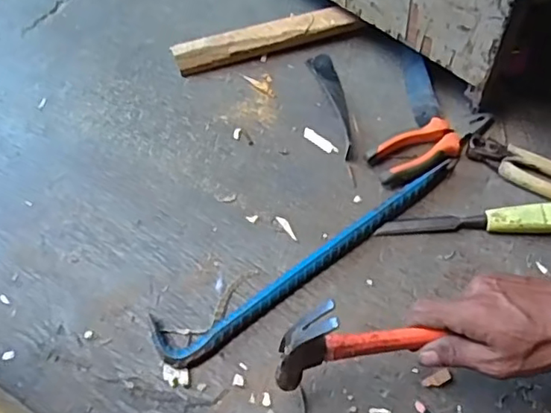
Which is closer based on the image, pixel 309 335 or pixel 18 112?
pixel 309 335

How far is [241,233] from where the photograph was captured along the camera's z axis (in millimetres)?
620

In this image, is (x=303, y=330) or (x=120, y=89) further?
(x=120, y=89)

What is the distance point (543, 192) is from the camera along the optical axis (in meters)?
0.624

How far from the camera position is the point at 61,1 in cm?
77.4

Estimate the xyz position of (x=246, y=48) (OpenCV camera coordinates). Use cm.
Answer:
(-3.5, -19.3, 71.0)

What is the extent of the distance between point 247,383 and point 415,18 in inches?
16.23

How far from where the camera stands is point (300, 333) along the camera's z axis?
0.450 m

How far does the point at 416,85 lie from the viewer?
68.9 centimetres

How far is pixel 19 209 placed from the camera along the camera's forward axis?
2.111 ft

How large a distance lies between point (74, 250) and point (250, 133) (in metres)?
0.222

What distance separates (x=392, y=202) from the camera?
0.608 m

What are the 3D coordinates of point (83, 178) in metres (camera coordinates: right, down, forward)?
(-0.204, -0.031, 0.657)

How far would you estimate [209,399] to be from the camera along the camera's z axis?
1.807 ft

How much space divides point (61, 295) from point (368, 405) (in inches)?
12.26

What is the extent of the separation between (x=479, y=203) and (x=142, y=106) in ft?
1.321

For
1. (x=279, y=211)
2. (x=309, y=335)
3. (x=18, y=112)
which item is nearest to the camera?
(x=309, y=335)

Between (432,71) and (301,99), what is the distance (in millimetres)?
160

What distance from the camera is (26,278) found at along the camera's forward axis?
2.005ft

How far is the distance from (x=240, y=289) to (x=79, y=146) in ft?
0.813

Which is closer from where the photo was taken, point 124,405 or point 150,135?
point 124,405

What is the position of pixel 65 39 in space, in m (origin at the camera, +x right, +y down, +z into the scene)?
(-0.257, -0.209, 0.745)

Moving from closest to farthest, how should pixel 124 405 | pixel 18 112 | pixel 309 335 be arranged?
pixel 309 335 < pixel 124 405 < pixel 18 112
